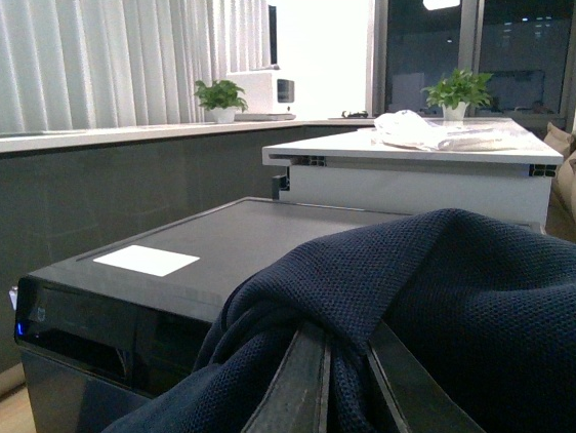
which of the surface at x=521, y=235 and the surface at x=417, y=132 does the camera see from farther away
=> surface at x=417, y=132
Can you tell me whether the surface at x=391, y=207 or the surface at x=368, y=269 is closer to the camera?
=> surface at x=368, y=269
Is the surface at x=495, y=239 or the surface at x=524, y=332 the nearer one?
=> surface at x=524, y=332
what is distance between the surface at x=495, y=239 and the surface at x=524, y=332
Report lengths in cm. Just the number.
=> 2.7
